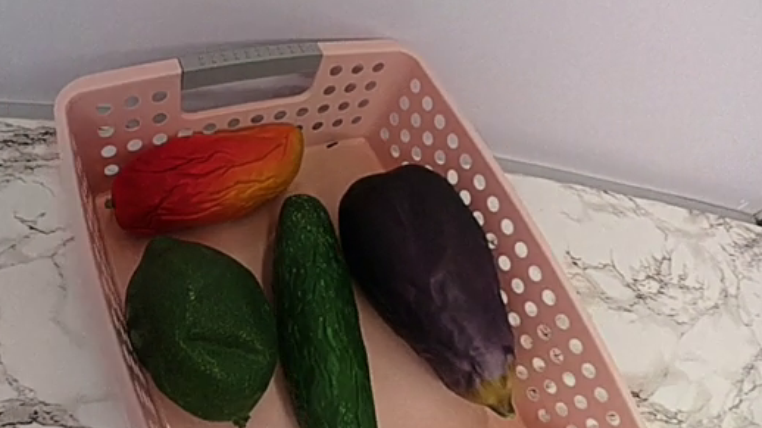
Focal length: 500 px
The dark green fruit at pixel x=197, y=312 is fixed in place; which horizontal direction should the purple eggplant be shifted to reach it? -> Left.
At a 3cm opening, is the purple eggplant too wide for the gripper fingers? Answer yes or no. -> Yes.
